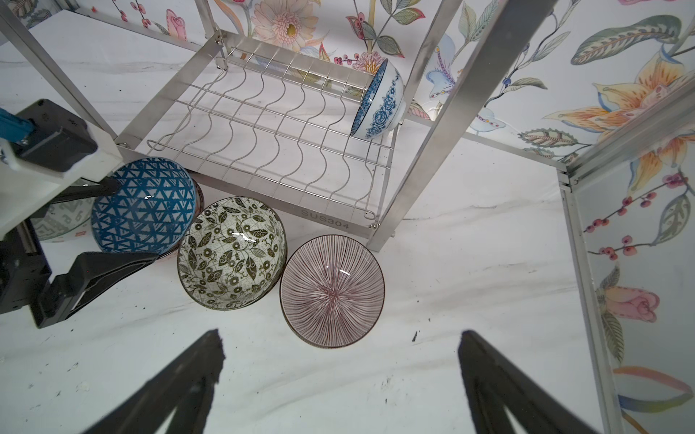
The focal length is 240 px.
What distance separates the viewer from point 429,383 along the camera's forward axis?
29.4 centimetres

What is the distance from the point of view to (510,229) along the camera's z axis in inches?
15.92

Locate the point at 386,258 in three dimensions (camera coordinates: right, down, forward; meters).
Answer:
(0.071, 0.074, 0.360)

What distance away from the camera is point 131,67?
1.578 ft

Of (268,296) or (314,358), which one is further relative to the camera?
(268,296)

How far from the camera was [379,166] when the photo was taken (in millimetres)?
408

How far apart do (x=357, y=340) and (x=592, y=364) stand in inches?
13.18

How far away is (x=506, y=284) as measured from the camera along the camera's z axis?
0.361 metres

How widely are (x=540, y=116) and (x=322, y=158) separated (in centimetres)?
43.4

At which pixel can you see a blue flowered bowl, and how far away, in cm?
(380, 101), 33.6 cm

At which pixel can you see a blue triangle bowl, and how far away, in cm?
[144, 204], 30.2 cm

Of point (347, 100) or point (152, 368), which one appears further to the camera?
point (347, 100)

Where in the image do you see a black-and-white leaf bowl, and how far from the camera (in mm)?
(231, 252), 312 mm

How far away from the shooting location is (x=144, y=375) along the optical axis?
26.9 cm

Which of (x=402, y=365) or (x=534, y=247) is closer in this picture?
(x=402, y=365)

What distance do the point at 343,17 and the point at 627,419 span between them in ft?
2.370

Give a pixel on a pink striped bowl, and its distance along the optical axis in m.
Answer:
[333, 291], 0.303 m

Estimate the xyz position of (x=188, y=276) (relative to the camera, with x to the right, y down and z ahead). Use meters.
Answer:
(-0.163, 0.073, 0.263)

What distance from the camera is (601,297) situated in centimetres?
41.1

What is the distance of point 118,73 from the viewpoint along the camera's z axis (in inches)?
18.54

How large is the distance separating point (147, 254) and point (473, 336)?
29.4 cm
